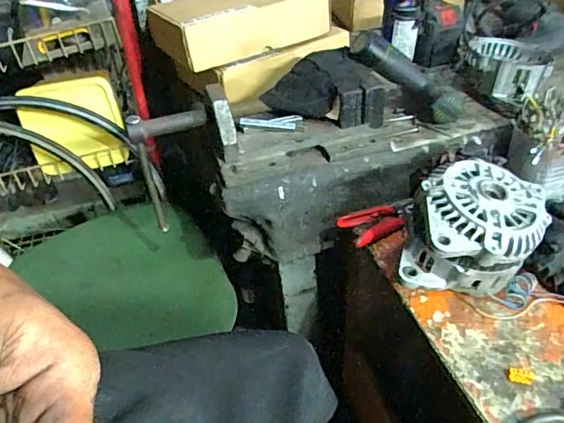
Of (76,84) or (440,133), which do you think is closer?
(440,133)

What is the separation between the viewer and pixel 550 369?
53.9 cm

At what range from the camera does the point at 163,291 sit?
2.956 feet

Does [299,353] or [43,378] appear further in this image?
[299,353]

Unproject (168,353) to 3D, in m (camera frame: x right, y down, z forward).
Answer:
(-0.110, 0.137, 0.469)

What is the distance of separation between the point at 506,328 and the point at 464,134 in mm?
320

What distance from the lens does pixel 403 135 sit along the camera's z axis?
76.6 centimetres

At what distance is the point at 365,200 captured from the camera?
0.75m

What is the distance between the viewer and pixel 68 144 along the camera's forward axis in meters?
1.04

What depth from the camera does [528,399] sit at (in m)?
0.51

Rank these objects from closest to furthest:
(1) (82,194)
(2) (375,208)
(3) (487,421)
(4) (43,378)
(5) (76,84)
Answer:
(4) (43,378), (3) (487,421), (2) (375,208), (5) (76,84), (1) (82,194)

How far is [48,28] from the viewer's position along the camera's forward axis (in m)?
0.88

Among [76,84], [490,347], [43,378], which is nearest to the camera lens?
[43,378]

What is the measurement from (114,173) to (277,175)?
778mm

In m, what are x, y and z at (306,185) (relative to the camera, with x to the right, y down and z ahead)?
(0.035, -0.040, 0.710)

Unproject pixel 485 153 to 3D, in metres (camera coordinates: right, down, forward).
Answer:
(0.281, -0.081, 0.671)

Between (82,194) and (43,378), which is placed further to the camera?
(82,194)

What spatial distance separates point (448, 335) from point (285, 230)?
0.880ft

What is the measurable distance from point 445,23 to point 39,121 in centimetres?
84.5

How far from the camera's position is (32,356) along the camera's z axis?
0.636 feet

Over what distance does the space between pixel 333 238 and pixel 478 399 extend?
32.1 centimetres

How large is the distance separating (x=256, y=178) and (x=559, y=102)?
18.13 inches

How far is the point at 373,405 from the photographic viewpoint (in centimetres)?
92.2
